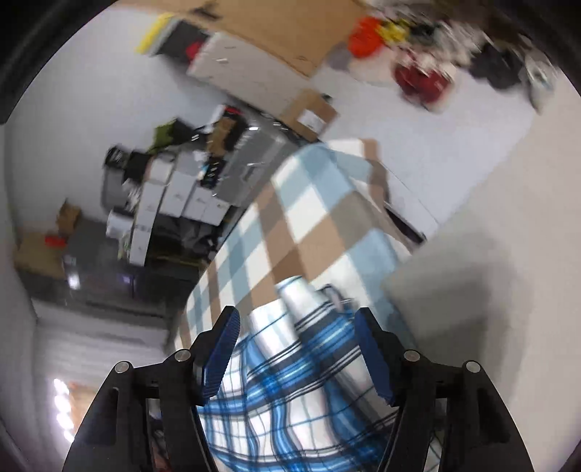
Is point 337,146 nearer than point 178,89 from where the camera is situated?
Yes

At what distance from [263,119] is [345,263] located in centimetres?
101.3

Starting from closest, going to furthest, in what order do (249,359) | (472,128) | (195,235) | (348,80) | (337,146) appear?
(249,359) → (337,146) → (472,128) → (348,80) → (195,235)

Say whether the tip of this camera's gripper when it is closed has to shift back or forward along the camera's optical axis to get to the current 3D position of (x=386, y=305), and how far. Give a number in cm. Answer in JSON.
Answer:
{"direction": "forward", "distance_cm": 5.7}

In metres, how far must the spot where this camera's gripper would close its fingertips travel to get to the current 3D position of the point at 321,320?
0.03

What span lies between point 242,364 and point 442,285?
265 mm

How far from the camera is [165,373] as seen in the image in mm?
60

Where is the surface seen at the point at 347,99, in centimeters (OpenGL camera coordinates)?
(24.6, 74.7, -89.8)

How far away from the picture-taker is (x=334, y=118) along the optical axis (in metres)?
0.94

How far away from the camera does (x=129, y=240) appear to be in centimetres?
128.0

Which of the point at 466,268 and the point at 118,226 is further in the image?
the point at 118,226

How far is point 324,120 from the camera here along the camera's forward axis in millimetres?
934

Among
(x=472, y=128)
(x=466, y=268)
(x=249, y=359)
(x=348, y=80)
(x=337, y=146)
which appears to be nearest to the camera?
(x=466, y=268)

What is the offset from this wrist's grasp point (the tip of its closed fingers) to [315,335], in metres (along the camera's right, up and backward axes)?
(0.012, -0.022, -0.022)

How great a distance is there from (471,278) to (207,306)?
52.1cm

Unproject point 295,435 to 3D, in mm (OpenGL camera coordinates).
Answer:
(-1, -155, -143)

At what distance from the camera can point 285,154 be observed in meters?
0.99

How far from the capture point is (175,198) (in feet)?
3.96

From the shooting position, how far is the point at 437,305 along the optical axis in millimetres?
113

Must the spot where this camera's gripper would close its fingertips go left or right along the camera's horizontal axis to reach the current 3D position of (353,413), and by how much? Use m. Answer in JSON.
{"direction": "right", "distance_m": 0.037}

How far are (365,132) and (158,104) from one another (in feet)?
4.21

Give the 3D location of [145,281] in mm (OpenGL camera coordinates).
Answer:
(-1326, -258, -1639)

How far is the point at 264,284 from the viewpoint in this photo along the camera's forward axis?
1.110ft

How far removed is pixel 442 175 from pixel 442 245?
1.885ft

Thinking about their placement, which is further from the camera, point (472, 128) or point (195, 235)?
point (195, 235)

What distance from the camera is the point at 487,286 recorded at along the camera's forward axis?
94 mm

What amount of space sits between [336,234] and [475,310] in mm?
174
